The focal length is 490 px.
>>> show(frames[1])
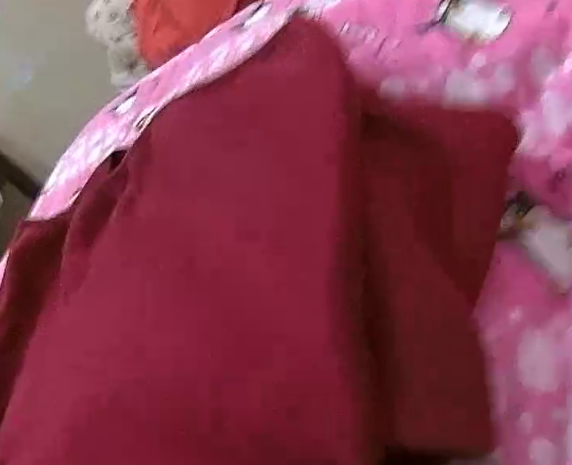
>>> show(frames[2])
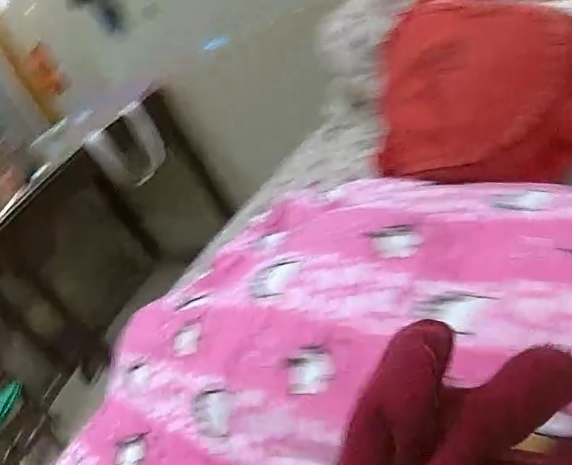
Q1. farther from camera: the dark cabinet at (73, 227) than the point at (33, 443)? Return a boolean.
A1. true

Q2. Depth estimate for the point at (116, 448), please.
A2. 17.8 inches

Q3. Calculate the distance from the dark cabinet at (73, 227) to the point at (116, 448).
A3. 83.9 inches

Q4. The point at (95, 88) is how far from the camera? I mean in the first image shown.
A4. 60.9 inches

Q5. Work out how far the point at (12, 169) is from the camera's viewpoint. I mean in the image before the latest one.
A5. 71.6 inches

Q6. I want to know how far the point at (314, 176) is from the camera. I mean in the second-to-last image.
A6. 6.7 inches

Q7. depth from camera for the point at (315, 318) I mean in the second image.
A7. 15.5 inches

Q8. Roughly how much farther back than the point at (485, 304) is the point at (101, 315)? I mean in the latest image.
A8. 83.6 inches

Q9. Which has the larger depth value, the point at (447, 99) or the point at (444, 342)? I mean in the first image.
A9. the point at (447, 99)

